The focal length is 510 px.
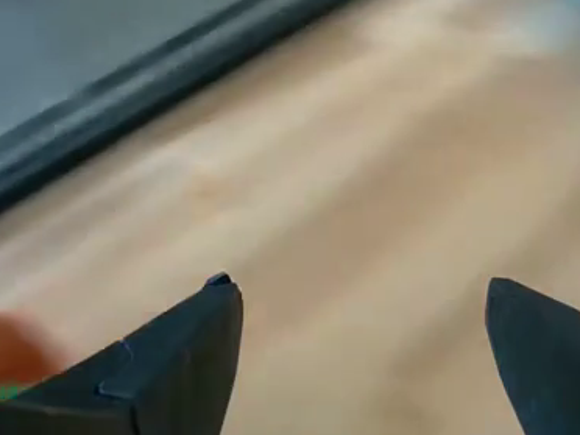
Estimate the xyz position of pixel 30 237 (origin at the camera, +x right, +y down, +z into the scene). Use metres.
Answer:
(-0.162, 0.013, 0.325)

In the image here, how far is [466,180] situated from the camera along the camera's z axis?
300 millimetres

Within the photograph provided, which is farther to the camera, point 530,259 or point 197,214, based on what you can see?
point 197,214

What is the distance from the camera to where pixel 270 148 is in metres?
0.334

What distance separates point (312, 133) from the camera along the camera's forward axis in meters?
0.336

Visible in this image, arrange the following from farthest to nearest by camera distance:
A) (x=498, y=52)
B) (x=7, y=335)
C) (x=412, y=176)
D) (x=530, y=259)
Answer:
(x=498, y=52), (x=412, y=176), (x=530, y=259), (x=7, y=335)

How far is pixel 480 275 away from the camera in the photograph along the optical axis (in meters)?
0.268

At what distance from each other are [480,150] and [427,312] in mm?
114

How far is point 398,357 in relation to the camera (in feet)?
0.830

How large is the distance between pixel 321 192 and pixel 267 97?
0.302ft

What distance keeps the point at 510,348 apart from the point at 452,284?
182 mm

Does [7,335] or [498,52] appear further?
[498,52]

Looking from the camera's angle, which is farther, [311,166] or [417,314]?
[311,166]

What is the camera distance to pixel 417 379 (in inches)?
9.69

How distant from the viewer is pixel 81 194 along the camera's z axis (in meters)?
0.338

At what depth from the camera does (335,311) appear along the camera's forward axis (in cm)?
27.1

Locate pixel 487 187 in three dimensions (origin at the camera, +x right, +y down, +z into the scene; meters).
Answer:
(0.119, -0.018, 0.295)

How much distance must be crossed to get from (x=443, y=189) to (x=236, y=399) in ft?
0.547

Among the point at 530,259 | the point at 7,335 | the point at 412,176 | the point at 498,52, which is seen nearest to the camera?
the point at 7,335

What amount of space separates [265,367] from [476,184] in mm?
162

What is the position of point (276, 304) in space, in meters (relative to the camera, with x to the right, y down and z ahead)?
(-0.007, 0.048, 0.278)

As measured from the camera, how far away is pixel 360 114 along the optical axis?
338mm

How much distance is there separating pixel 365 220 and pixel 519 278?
0.091m
